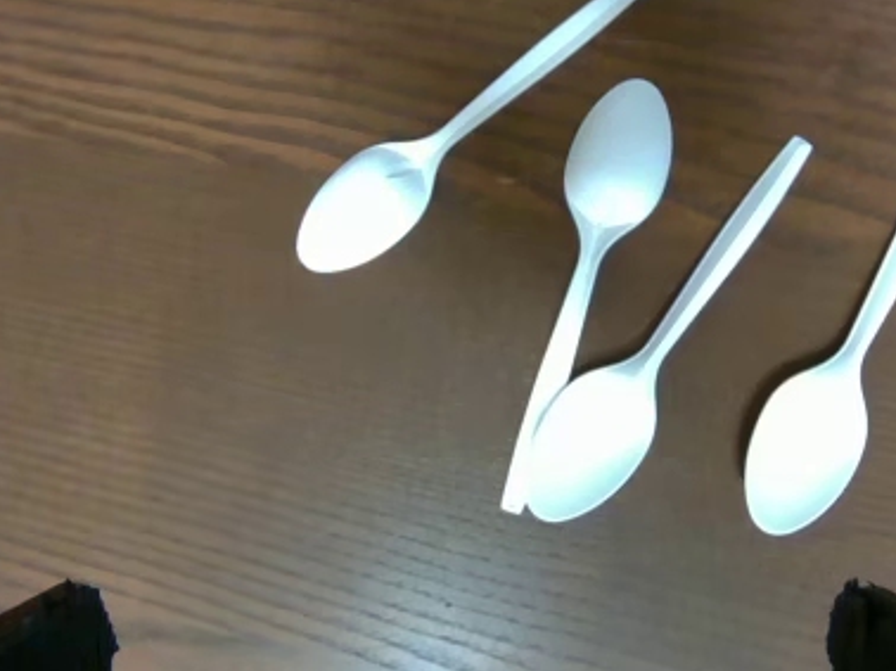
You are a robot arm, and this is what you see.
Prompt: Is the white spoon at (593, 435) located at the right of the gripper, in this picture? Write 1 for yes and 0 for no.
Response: 1

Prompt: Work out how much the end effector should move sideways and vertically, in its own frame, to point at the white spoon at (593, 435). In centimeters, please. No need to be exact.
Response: 5 cm right, 8 cm down

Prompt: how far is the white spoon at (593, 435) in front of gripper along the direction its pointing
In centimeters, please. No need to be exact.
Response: 17 cm

